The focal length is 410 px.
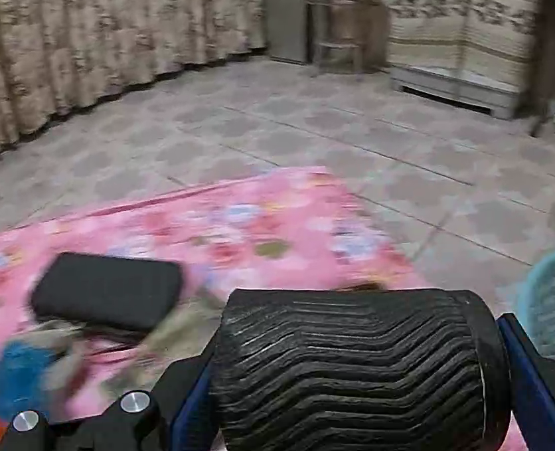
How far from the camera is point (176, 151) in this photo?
1677 millimetres

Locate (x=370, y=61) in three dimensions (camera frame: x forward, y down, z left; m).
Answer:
(2.477, -1.070, -0.569)

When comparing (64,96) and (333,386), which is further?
(64,96)

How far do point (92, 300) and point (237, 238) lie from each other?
15.1 cm

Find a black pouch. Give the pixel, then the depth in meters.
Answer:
(109,289), 0.335 meters

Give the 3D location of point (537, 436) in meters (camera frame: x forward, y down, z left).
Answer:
(0.065, 0.045, -0.051)

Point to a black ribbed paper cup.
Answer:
[360, 394]

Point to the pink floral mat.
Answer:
(268, 232)

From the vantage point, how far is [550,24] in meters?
1.554

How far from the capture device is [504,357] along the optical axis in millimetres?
85

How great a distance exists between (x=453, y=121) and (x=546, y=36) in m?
0.716

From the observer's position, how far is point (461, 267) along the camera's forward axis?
3.272 ft

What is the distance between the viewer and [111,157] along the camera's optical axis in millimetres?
1712

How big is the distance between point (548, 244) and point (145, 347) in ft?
3.820

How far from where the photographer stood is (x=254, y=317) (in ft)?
0.321

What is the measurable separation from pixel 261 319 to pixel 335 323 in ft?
0.057

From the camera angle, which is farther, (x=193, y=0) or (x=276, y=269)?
(x=193, y=0)

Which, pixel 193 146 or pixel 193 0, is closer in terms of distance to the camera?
pixel 193 146

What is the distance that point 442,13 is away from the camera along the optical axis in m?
1.715

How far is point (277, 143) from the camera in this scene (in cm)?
166.9
